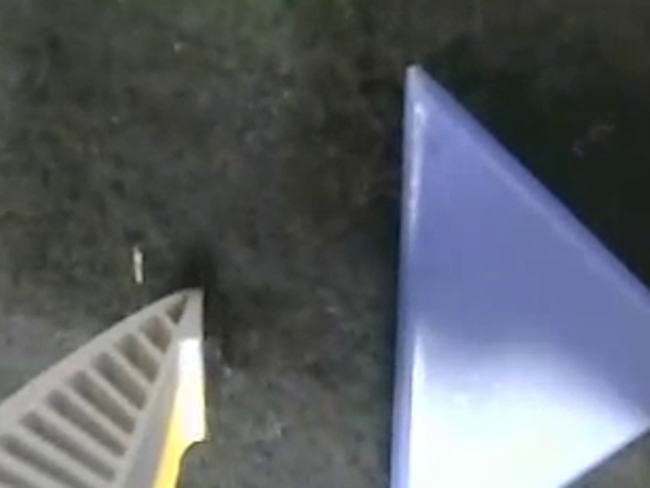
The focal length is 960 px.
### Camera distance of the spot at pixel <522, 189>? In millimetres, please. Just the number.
102

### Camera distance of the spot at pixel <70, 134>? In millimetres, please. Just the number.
104

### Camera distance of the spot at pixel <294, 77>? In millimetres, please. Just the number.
100

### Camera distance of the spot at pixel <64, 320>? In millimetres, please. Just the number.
116

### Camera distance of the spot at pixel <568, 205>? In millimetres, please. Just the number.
106

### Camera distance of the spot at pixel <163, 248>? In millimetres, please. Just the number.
111

